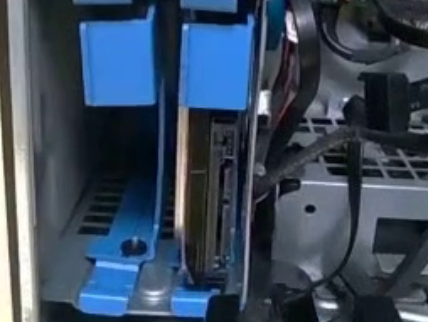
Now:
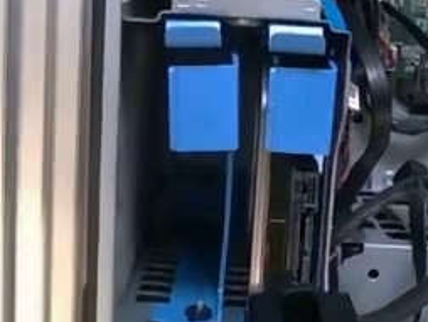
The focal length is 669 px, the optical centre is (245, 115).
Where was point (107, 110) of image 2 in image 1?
[15, 69]
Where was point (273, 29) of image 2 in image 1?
out of view
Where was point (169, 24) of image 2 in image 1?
out of view
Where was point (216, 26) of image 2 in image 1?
out of view
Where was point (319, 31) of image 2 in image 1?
out of view
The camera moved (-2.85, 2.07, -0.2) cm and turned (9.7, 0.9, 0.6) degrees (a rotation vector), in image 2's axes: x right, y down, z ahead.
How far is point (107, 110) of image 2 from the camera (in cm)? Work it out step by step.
Match in image 1: (15, 69)
Lens distortion: small
With the camera's turn undone = (15, 69) rotated by (-9.7, -0.9, -0.6) degrees = (3, 185)
Disparity in x = 3 - 107 = -104 px
Pixels from centre = 3 - 245 = -242 px
Depth = (focal length × move right - pixels from centre × move ahead) / disparity = (669 × (-2.85) - (-242) × (-0.2)) / (-104) = (-1906.65 - 48.4) / (-104) = -1955.05 / (-104) = 18.8 cm
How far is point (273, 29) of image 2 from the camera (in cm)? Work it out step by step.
Match in image 1: out of view, so can't triangulate
Depth by eye ≈ 19.5 cm
